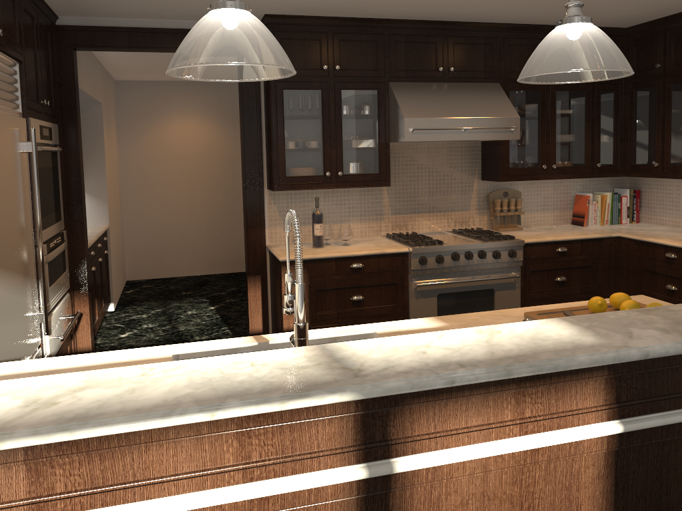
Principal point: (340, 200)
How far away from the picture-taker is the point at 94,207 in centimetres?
608

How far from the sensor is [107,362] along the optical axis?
2.02 metres

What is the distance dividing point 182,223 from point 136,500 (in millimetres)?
6847

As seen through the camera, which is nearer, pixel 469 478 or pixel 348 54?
pixel 469 478

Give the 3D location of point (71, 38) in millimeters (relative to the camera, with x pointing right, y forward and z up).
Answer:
(-1878, 4099, 1129)

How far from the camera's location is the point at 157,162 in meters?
7.69

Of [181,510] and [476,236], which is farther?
[476,236]

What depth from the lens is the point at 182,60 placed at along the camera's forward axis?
4.39 ft

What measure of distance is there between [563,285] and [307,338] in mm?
3449

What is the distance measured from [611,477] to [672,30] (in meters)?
4.05

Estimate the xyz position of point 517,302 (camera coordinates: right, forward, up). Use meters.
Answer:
(1.35, 4.49, -0.78)

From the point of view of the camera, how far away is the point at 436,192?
16.2 feet

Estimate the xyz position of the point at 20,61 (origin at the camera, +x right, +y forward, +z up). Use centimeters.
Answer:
(-170, 313, 74)

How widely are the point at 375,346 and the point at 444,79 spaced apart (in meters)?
3.34

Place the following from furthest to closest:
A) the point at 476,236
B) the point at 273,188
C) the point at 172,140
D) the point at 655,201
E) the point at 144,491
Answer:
the point at 172,140
the point at 655,201
the point at 476,236
the point at 273,188
the point at 144,491

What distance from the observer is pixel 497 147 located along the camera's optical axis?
474 cm

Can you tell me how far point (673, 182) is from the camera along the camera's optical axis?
4.93m

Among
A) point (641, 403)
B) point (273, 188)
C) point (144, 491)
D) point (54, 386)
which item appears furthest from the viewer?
point (273, 188)

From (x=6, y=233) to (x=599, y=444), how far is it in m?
2.54

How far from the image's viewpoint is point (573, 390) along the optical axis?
1472 mm

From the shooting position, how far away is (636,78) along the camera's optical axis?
4.87m

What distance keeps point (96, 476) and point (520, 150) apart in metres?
4.20

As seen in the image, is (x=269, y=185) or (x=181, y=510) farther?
(x=269, y=185)
